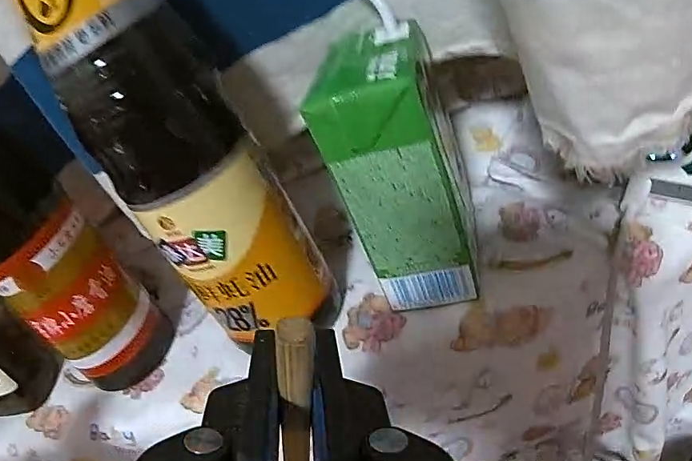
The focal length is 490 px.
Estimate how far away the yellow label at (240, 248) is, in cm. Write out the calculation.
Actual size ≈ 5.3 cm
Edges: (188, 285), (294, 212)
Size in pixels = √((294 - 188)² + (285 - 212)²) = 129 px
Depth = focal length × actual size / size in pixels = 490 × 5.3 / 129 = 20.1 cm
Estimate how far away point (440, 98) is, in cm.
20.1
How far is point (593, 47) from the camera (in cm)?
9.9
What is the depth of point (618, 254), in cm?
18.0
